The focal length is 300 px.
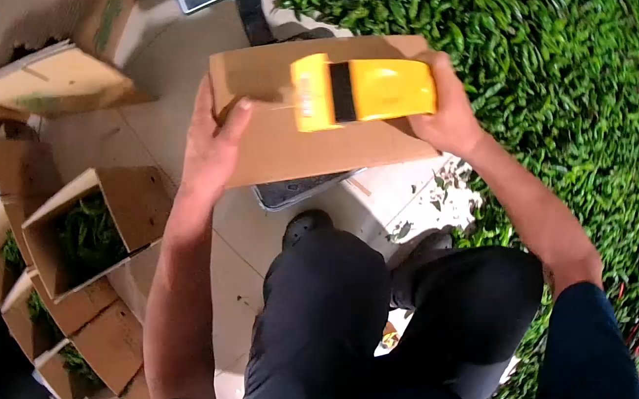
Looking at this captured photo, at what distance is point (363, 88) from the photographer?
25.0 cm

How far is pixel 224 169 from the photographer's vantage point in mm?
319

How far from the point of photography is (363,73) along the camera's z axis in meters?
0.248

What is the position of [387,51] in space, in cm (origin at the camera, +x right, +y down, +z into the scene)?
(8.6, -18.9, 34.5)

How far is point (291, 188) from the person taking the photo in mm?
623

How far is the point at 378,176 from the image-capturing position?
0.725 metres

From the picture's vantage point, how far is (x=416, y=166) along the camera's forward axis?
734 millimetres

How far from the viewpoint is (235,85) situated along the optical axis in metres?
0.337

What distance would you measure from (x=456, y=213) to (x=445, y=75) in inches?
21.87

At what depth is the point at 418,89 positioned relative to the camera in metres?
0.275

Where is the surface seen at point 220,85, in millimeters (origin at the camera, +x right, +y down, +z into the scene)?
(-121, -134, 331)

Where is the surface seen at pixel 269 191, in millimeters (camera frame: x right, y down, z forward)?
(-105, -16, 623)

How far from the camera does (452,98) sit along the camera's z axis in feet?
0.943

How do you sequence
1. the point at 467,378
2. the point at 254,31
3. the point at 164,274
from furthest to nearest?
the point at 254,31
the point at 467,378
the point at 164,274

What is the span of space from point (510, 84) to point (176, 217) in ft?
2.561

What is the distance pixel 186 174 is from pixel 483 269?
0.362 m

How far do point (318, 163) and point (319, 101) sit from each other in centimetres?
14.4

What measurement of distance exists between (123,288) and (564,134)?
1.280 metres

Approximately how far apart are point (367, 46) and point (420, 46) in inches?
2.89

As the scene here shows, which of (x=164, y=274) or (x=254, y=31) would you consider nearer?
(x=164, y=274)

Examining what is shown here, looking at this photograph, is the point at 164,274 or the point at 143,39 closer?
the point at 164,274

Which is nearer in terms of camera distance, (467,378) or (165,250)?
(165,250)

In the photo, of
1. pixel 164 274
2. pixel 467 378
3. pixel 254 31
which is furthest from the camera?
pixel 254 31
